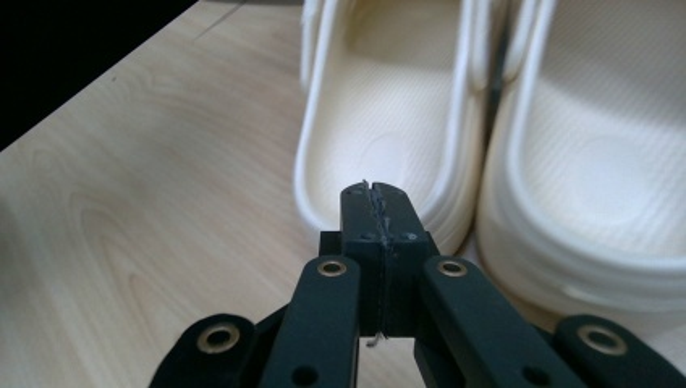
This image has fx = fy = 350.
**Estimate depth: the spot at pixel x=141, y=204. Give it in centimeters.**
approx. 25.5 cm

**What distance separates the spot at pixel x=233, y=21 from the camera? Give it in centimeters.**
approx. 37.1 cm

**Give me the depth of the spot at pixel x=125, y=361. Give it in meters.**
approx. 0.190 m

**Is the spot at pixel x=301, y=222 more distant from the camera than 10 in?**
no

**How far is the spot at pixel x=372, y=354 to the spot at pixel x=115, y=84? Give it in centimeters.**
approx. 37.5 cm

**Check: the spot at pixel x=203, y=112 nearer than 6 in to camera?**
no

